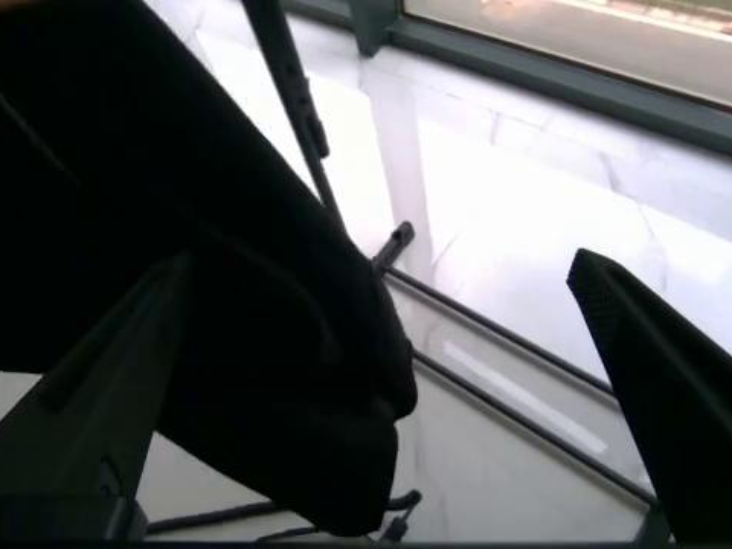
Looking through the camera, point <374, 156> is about one hundred thirty-six centimetres away.
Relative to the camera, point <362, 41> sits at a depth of one hundred fifty centimetres.
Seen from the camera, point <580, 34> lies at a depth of one hundred twenty-five centimetres.
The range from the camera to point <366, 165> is one hundred thirty-five centimetres.
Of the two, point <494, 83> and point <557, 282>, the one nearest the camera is point <557, 282>.
